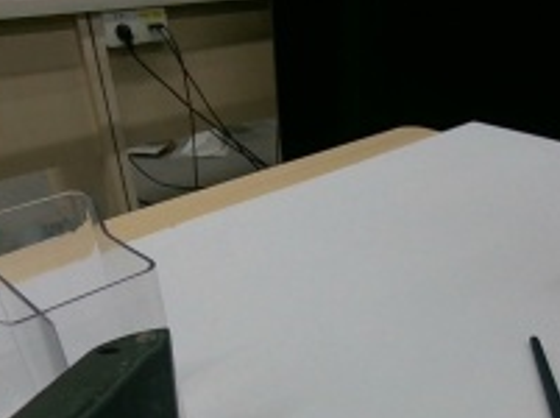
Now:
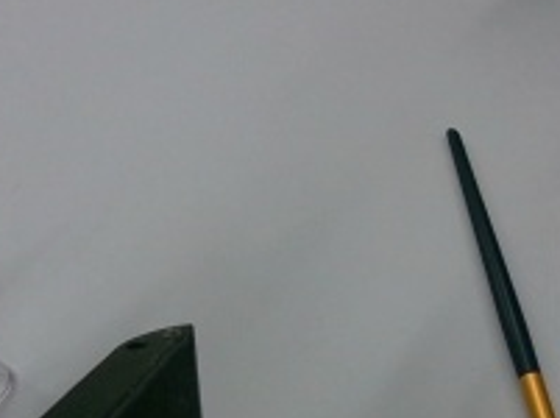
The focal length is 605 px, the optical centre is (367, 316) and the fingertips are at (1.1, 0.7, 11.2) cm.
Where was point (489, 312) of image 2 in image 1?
out of view
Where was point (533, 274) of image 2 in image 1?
out of view
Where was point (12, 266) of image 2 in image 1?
[201, 364]
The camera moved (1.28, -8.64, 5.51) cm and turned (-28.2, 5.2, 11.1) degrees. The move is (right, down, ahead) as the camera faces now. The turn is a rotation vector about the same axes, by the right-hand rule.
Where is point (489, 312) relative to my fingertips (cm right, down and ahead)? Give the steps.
Match in image 1: out of view, so can't triangulate
Estimated depth ≈ 20.6 cm
Right of the camera = (x - centre x) · depth / focal length = (489 - 367) · 20.6 / 605 = 4.2 cm
Down from the camera = (y - centre y) · depth / focal length = (312 - 316) · 20.6 / 605 = -0.1 cm
Offset = (right, down, depth) - fingertips = (4.2, -0.1, 20.6) - (1.1, 0.7, 11.2) = (3.1, -0.8, 9.4) cm
Between the fingers? no
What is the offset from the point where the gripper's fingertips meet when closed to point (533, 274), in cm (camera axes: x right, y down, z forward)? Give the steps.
Match in image 1: out of view, so can't triangulate
Estimated depth ≈ 21.2 cm
Right of the camera = (x - centre x) · depth / focal length = (533 - 367) · 21.2 / 605 = 5.8 cm
Down from the camera = (y - centre y) · depth / focal length = (274 - 316) · 21.2 / 605 = -1.5 cm
Offset = (right, down, depth) - fingertips = (5.8, -1.5, 21.2) - (1.1, 0.7, 11.2) = (4.7, -2.2, 10.0) cm
Between the fingers? no
